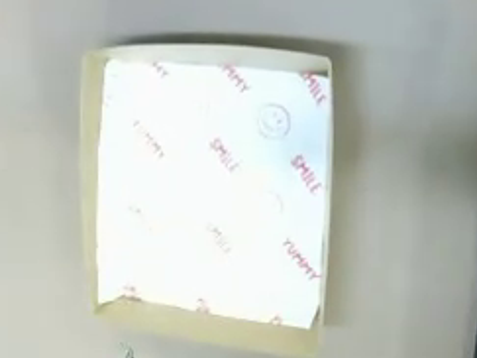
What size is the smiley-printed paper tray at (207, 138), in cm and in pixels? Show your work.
Real size: about 15.5 cm
Opposite edges: (207, 46), (207, 341)
Apparent size = 341 - 46 = 295 px
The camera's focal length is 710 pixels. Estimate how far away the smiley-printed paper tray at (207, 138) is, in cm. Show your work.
Distance = focal length * real size / apparent size = 710 * 15.5 / 295 = 37.3 cm
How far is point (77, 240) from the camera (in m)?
0.401
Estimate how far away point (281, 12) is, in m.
0.341
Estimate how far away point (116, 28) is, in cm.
36.7
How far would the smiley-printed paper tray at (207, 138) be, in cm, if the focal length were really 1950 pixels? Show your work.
Distance = focal length * real size / apparent size = 1950 * 15.5 / 295 = 102.5 cm
